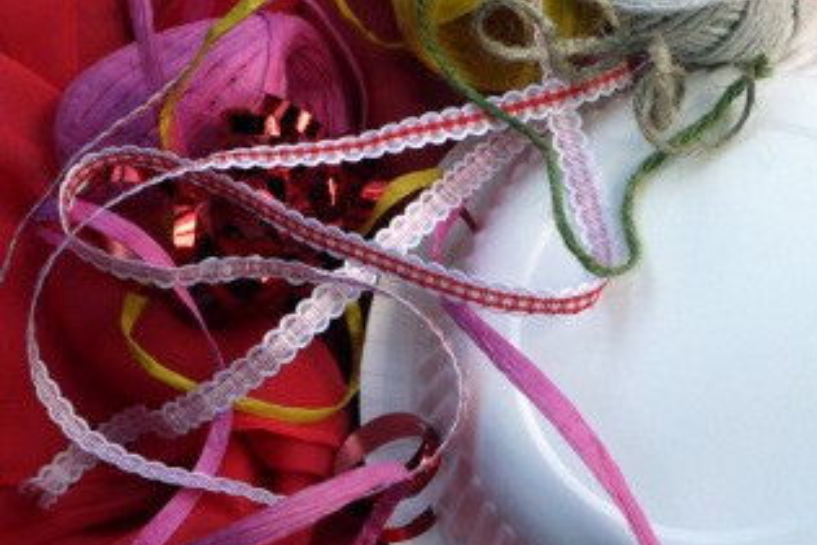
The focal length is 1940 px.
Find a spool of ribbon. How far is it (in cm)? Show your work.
Position in the image: (221, 73)
Endpoints: (66, 89), (341, 40)
Apparent span = √((341 - 66)² + (89 - 40)²) = 279 px
Real span ≈ 6.9 cm
Depth = focal length × real span / apparent span = 1940 × 6.9 / 279 = 48.0 cm
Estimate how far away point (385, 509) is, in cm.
46.3
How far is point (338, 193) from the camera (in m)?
0.479
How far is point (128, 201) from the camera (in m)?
0.481
